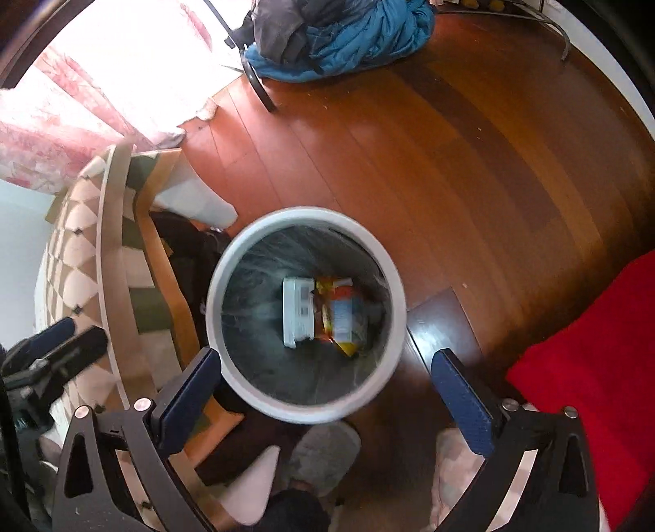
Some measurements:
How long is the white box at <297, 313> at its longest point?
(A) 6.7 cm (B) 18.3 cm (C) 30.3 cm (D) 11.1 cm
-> (D) 11.1 cm
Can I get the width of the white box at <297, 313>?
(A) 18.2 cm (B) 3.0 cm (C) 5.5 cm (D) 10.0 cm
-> (C) 5.5 cm
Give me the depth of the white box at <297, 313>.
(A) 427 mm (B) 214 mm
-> (A) 427 mm
